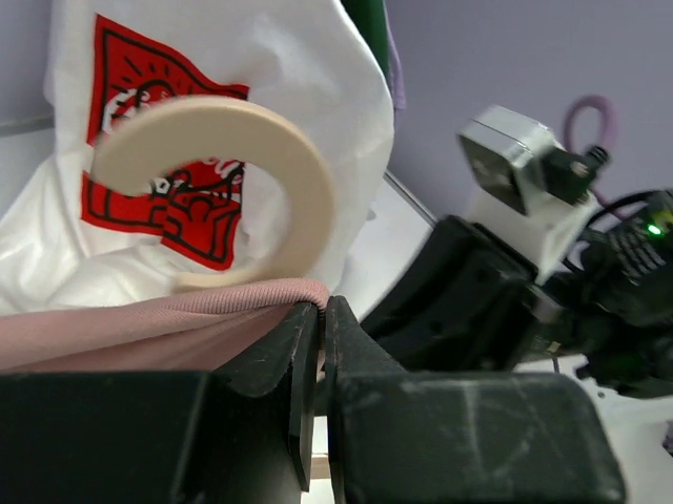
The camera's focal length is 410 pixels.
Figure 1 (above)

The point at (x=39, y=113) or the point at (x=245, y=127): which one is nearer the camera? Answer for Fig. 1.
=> The point at (x=245, y=127)
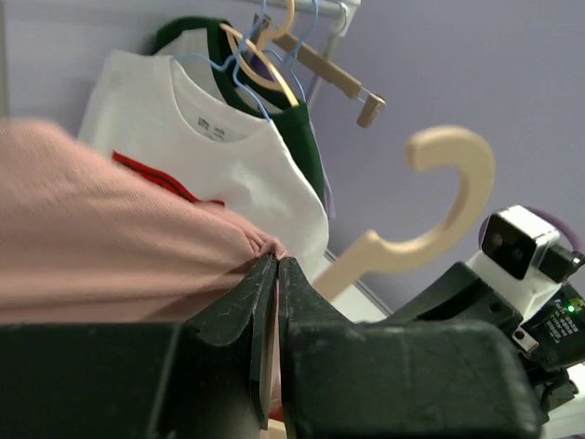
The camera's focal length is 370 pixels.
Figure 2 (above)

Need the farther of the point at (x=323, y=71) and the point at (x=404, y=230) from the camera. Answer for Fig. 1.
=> The point at (x=404, y=230)
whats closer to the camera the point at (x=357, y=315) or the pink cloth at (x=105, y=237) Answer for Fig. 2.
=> The pink cloth at (x=105, y=237)
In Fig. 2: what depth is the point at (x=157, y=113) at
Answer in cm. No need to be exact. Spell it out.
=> Fifty-two centimetres
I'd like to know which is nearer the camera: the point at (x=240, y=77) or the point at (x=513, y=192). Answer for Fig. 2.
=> The point at (x=240, y=77)
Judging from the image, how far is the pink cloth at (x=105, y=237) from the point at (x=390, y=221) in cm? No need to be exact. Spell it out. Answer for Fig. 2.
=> Seventy-five centimetres
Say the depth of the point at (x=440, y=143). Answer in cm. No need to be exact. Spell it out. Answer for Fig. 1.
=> Seventy-six centimetres
